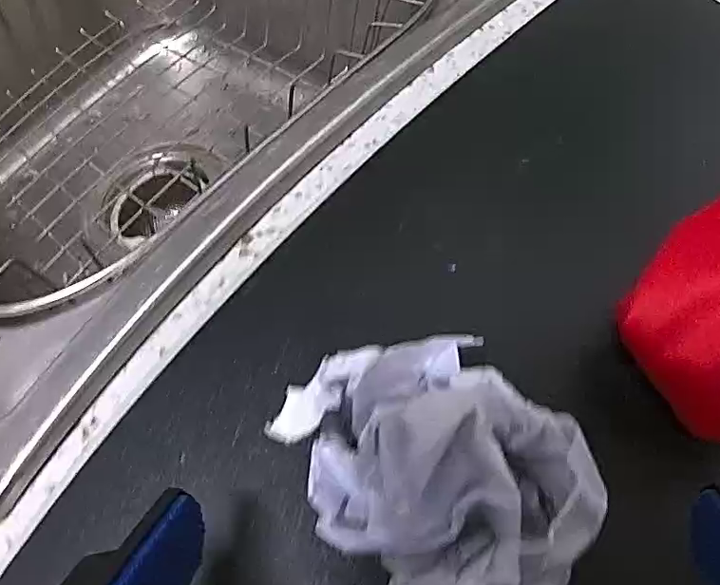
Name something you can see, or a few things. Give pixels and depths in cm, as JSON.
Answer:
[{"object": "crumpled paper", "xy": [457, 489], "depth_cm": 9.4}]

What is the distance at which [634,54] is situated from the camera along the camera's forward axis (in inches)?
8.88

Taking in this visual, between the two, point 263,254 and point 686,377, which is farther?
point 263,254

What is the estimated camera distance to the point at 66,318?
16.7cm

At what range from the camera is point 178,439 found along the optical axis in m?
0.145

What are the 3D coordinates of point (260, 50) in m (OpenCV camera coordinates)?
(-0.078, -0.179, 0.406)

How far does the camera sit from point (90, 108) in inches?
16.72

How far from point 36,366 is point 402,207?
0.408 ft

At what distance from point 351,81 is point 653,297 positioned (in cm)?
13.6

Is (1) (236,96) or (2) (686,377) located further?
(1) (236,96)

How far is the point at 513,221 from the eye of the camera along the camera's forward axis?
0.177 meters

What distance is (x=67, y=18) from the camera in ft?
1.265

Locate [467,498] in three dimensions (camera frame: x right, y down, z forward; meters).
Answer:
(0.018, 0.035, 0.093)

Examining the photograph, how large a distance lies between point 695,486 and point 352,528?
97 mm

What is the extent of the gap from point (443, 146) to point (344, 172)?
1.38 inches

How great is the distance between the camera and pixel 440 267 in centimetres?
16.9

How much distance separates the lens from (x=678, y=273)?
0.124 metres

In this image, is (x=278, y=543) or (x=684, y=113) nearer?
(x=278, y=543)
